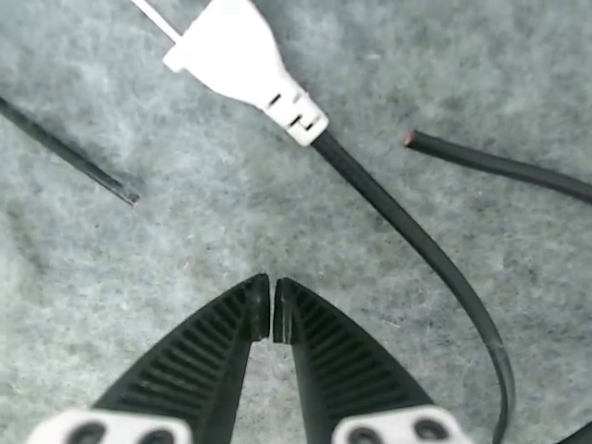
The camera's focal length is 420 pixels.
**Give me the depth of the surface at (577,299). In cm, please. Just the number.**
12.5

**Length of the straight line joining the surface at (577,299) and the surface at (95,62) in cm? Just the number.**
14.9

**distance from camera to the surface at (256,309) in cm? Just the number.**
10.8

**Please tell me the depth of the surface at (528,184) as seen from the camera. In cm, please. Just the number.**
11.3

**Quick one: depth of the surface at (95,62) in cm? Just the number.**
10.4

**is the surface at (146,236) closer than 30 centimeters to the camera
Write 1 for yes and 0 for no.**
1

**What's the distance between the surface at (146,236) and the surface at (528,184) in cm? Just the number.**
10.7

